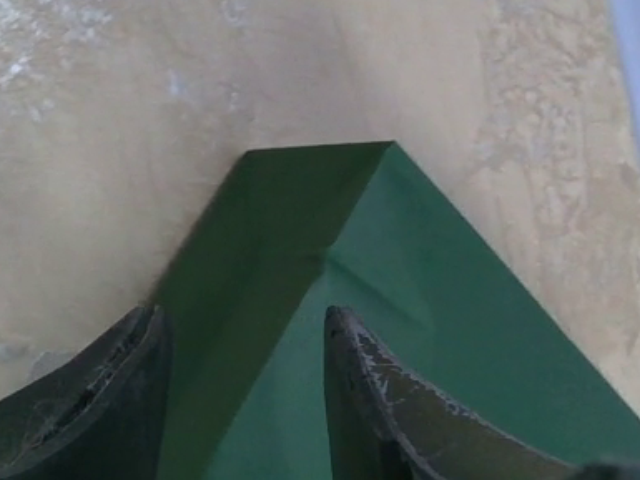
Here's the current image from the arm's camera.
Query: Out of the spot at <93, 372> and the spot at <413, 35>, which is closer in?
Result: spot at <93, 372>
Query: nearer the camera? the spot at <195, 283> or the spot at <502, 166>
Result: spot at <195, 283>
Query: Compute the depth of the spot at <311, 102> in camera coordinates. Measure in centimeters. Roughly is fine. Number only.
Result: 29
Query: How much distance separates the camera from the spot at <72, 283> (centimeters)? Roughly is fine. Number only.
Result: 24
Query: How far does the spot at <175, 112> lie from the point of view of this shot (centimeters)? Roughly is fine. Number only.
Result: 26
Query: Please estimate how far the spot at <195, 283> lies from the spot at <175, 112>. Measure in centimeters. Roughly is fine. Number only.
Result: 6
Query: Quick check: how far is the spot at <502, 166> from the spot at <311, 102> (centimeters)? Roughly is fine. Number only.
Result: 12
